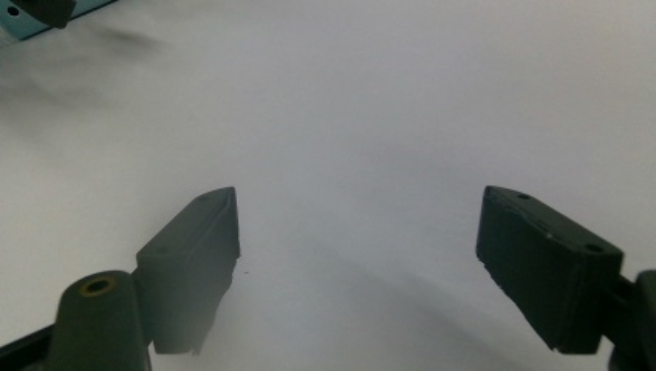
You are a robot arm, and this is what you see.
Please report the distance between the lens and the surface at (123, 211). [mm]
173

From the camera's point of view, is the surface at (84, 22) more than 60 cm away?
no

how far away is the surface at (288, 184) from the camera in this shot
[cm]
17.2

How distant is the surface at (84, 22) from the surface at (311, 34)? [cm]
23.6

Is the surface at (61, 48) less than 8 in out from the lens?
no

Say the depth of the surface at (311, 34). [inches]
10.2

